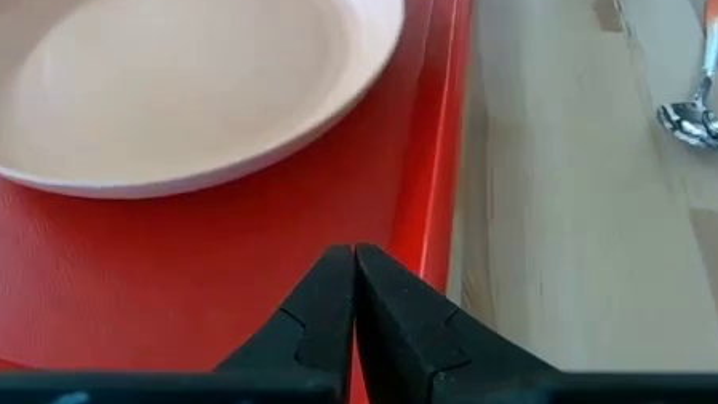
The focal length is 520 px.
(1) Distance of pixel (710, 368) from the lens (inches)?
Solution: Estimated at 7.7 in.
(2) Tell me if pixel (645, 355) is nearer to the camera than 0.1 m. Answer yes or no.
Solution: No.
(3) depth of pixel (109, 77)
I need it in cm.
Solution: 26.4 cm or so.
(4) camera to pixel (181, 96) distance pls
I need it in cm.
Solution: 25.8 cm or so.
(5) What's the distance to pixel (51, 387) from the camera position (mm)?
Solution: Maybe 33 mm.
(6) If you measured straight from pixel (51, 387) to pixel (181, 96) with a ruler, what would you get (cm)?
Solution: My estimate is 24.5 cm.
